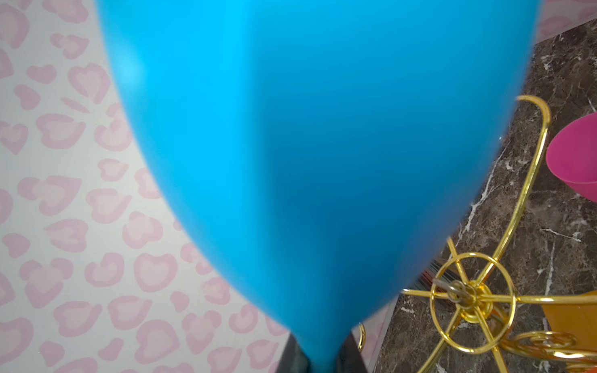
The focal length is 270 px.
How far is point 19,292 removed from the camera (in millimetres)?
477

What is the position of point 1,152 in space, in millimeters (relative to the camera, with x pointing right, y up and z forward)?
(-474, 52, 472)

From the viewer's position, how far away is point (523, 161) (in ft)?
1.600

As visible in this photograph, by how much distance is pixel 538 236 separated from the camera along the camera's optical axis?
414 millimetres

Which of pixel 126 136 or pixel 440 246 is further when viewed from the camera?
pixel 126 136

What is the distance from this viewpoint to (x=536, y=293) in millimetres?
387

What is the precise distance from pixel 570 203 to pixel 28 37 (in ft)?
2.992

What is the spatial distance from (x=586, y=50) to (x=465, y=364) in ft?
1.900

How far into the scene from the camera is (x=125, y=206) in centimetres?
52.0

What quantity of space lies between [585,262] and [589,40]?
0.400 meters

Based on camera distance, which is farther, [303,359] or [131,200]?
[131,200]

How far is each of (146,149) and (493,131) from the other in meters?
0.082

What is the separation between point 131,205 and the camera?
52.2 centimetres

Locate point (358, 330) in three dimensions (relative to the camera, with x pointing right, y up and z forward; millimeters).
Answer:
(145, -320, 640)

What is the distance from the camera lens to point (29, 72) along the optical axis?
0.483m

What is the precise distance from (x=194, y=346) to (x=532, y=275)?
60.7cm

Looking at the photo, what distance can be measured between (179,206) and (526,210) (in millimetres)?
575

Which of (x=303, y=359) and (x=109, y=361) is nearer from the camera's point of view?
(x=303, y=359)

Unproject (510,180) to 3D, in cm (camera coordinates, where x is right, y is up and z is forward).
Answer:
(41.3, 1.2, 49.5)

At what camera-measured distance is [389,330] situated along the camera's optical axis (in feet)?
2.012

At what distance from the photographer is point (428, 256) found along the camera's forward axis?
0.228 ft
